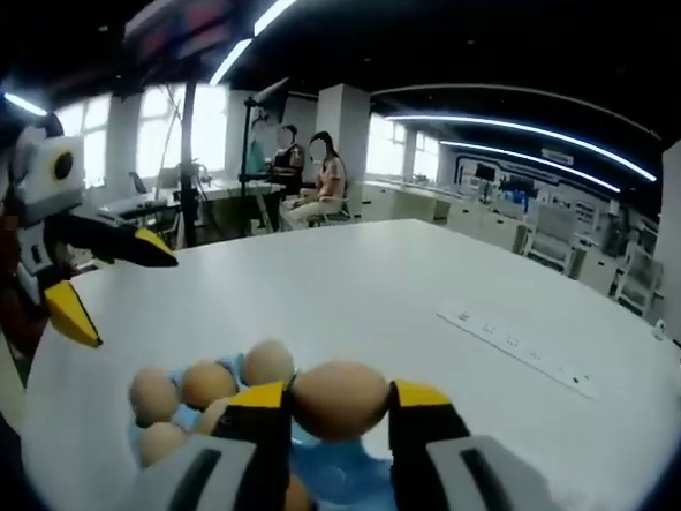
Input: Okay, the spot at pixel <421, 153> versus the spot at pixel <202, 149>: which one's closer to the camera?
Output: The spot at pixel <202, 149>
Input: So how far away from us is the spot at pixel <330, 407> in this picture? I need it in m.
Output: Approx. 0.09 m
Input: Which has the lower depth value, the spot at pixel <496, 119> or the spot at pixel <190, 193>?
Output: The spot at pixel <190, 193>
